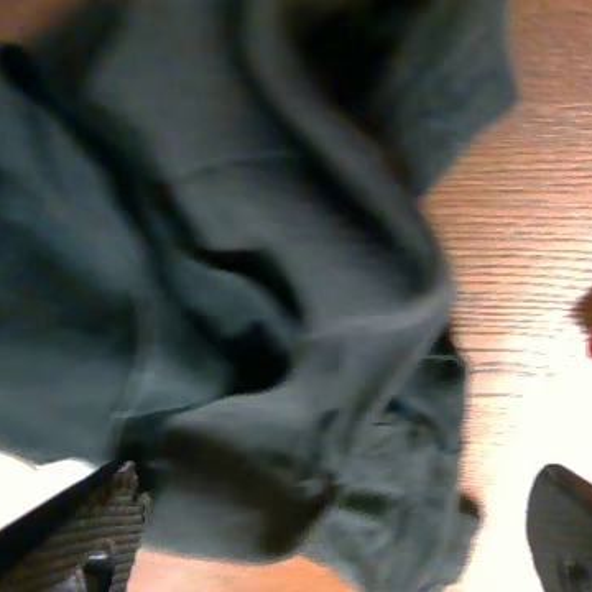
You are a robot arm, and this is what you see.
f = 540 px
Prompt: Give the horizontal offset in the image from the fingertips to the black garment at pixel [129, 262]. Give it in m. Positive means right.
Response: -0.067

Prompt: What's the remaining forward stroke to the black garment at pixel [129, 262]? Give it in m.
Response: 0.088

